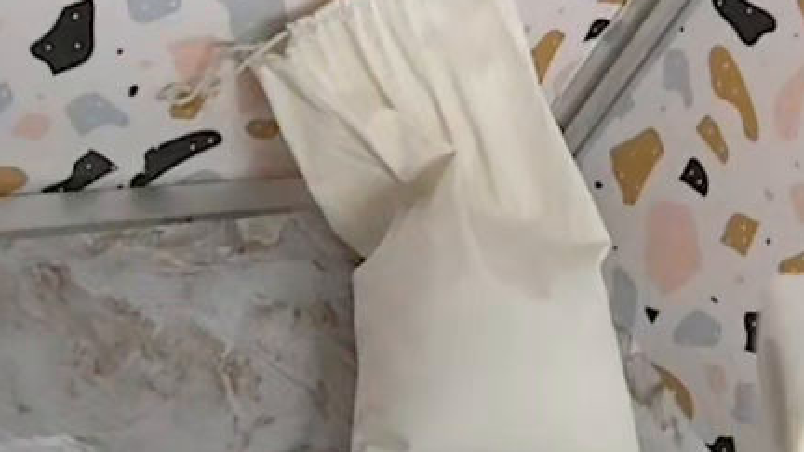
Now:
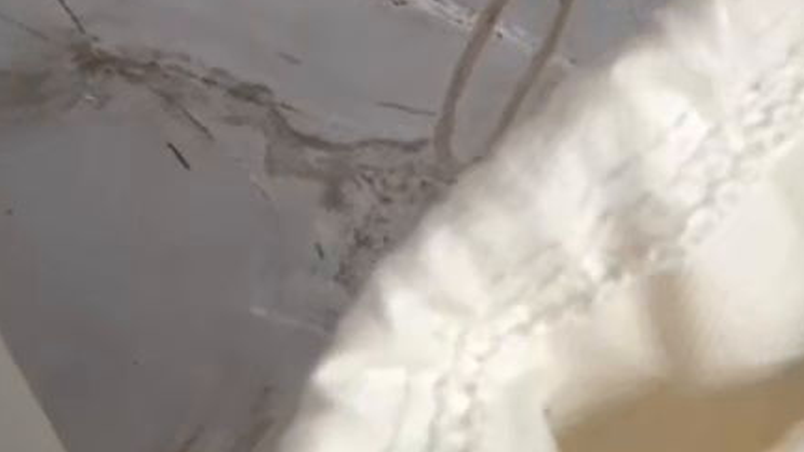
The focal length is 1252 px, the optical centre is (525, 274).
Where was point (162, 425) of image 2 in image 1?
out of view
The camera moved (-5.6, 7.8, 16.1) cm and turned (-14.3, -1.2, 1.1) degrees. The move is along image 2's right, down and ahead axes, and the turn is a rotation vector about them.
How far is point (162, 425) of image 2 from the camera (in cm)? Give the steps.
Same point in image 1: out of view, so can't triangulate
Depth ≈ 30.1 cm
